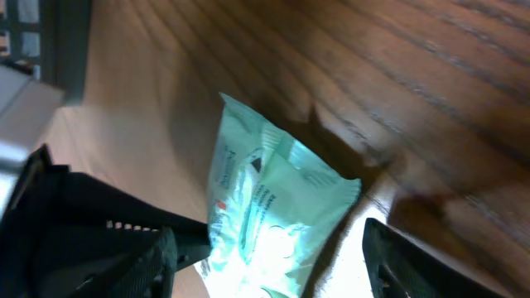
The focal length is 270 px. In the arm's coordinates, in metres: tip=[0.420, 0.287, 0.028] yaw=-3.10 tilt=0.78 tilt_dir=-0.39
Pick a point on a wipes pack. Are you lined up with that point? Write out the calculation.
Wipes pack: pixel (280, 197)
Where the gripper would land if lowered straight down: (294, 228)
Error right in the picture ≈ -0.008 m
Error up in the picture ≈ 0.012 m
Picture right, in the arm's axes = (cos(yaw), sin(yaw)) = (cos(-3.10), sin(-3.10)) = (-0.999, -0.042)
Picture up, in the arm's axes = (-sin(yaw), cos(yaw)) = (0.042, -0.999)
Move = error right × picture right + error up × picture up = -0.008 × (-0.999, -0.042) + 0.012 × (0.042, -0.999) = (0.008, -0.012) m
Target = tip + move = (0.420, 0.287) + (0.008, -0.012) = (0.428, 0.275) m
Length of the move = √(0.008² + (-0.012)²) = 0.014 m
Lined up (within 0.02 m)? 0.014 < 0.02, so yes
